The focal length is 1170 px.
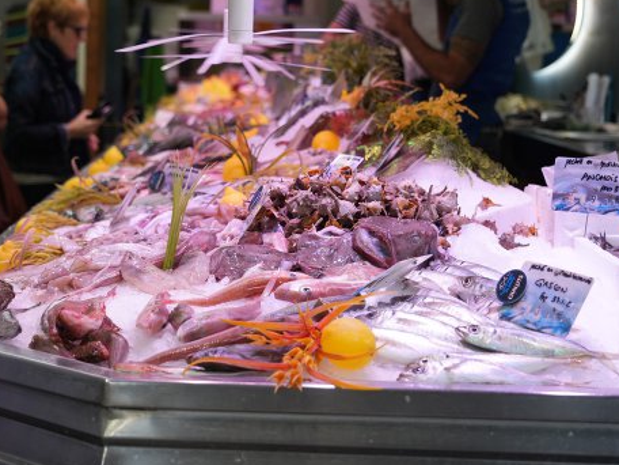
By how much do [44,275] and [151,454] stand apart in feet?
2.20

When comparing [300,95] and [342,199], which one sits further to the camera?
[300,95]

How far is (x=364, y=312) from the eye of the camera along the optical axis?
1877 mm

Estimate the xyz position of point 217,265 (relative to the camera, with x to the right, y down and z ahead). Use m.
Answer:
(-0.17, 0.06, 2.19)

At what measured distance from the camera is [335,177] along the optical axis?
8.09ft

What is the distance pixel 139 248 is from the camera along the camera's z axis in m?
2.34

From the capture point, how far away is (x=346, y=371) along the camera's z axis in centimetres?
173

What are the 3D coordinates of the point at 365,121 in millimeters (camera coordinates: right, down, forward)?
(154, -304, 3224)

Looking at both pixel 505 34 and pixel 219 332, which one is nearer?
pixel 219 332

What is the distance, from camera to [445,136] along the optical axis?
2816mm

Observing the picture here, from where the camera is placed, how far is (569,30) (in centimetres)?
734

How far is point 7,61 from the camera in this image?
9.75 metres

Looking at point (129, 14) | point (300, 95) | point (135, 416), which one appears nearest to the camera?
point (135, 416)

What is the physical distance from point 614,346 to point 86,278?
0.95 metres

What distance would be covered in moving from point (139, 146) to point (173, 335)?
8.94ft

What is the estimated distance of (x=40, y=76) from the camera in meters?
5.43

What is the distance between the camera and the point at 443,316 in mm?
1882

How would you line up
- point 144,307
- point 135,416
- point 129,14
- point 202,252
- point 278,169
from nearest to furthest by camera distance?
point 135,416
point 144,307
point 202,252
point 278,169
point 129,14

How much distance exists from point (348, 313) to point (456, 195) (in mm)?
685

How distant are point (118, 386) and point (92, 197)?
1518mm

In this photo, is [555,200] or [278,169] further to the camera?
[278,169]

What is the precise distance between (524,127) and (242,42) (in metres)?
4.14

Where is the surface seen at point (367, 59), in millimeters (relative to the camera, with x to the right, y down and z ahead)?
(214, -642, 4348)
